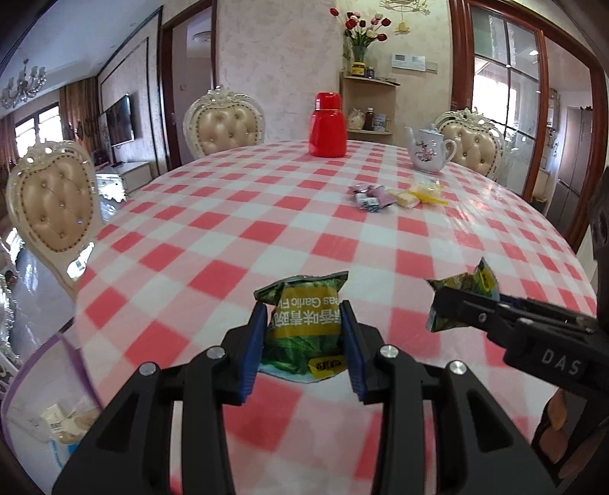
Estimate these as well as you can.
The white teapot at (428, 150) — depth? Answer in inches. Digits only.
24.6
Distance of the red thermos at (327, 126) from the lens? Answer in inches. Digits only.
27.3
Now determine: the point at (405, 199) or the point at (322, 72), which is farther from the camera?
point at (322, 72)
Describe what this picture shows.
A black gripper holds a green and yellow wrapper over a table with a red and white checked cloth, in a room with ornate tufted chairs.
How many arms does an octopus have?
An octopus has eight arms.
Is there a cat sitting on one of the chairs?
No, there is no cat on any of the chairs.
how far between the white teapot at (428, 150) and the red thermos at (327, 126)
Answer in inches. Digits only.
13.3
